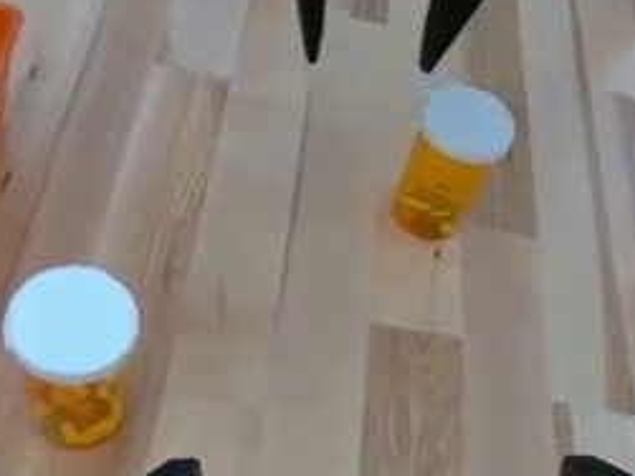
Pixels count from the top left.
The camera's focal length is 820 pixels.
The round white cap at (469, 125) and the pill bottle at (69, 315): which is further from the camera? Format: JSON
=> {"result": "round white cap"}
How much is the width of the pill bottle at (69, 315)? Use meters. Format: JSON
=> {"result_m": 0.038}
How much jaw opening does the round white cap at (469, 125) require? Use meters. Format: JSON
=> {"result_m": 0.042}
